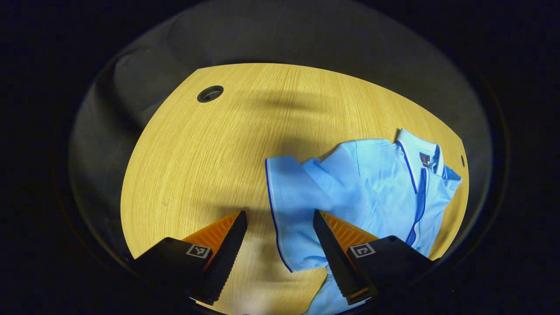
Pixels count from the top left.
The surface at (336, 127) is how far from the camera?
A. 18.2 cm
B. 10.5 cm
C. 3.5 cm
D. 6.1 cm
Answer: A.
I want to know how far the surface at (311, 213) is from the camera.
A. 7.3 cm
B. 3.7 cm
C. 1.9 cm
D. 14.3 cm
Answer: D.
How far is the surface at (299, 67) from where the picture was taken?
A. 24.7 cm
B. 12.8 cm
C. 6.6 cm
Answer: A.
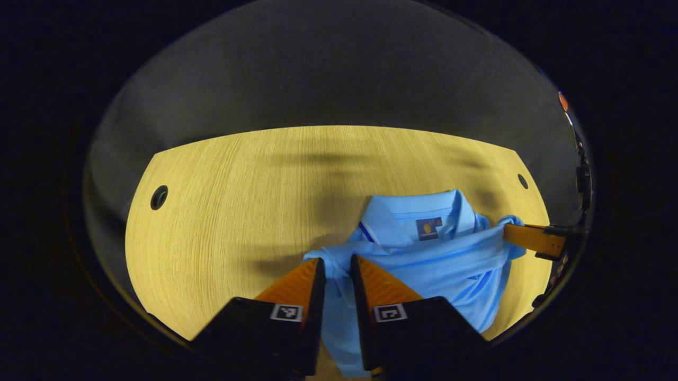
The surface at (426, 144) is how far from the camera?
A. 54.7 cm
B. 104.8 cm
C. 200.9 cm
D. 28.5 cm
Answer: D.
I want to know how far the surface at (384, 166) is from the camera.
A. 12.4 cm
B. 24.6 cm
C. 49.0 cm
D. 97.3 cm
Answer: B.
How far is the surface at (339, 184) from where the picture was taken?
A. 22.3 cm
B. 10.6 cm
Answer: A.
